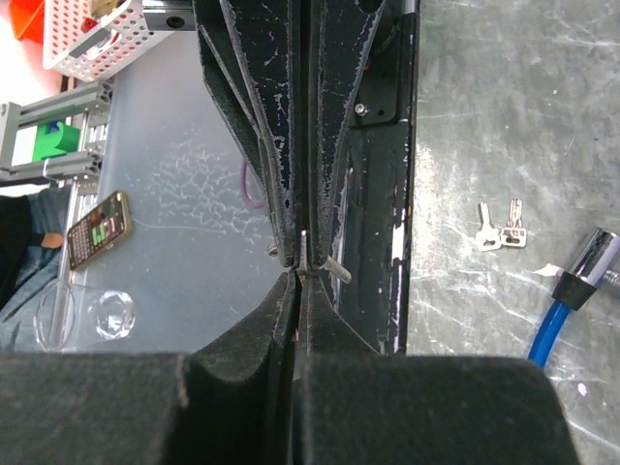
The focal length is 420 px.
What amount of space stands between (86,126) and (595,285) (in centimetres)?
75.4

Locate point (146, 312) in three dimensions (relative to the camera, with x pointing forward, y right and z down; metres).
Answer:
(0.558, -0.216, 0.106)

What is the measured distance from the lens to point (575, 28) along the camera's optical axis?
341 mm

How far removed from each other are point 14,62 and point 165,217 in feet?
6.514

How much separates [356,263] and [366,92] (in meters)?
0.175

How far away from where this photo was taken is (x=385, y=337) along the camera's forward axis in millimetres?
385

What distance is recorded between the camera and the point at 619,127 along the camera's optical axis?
314mm

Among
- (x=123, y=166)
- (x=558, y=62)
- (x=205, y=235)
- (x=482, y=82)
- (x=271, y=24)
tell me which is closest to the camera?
(x=271, y=24)

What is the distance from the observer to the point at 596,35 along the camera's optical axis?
1.089 feet

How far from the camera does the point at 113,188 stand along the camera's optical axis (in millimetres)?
644

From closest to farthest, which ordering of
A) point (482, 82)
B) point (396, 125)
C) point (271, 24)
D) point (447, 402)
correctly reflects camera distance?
point (447, 402) → point (271, 24) → point (482, 82) → point (396, 125)

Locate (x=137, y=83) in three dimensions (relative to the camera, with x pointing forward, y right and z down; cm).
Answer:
(65.7, -27.0, -23.3)

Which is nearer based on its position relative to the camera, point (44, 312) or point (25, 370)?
point (25, 370)

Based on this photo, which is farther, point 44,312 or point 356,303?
point 44,312

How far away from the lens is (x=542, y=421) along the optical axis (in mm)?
30

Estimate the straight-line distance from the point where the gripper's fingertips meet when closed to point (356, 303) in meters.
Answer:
0.265

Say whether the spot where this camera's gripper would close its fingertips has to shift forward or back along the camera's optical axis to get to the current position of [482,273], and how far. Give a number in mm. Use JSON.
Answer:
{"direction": "forward", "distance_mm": 200}

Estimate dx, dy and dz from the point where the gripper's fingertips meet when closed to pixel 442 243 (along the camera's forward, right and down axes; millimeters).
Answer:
(222, 121, -8)

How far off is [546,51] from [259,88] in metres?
0.344

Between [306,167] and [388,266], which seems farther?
[388,266]

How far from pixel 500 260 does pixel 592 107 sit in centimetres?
14.0

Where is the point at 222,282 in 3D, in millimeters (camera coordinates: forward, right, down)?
(498, -103, 59)

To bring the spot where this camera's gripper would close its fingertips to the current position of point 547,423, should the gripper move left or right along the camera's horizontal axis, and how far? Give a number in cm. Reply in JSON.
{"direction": "right", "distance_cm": 2.1}

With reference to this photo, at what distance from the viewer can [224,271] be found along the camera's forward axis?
0.499 meters

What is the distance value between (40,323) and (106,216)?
8.85 inches

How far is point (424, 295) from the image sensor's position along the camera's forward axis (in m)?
0.372

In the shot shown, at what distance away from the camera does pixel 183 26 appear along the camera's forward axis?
14.6cm
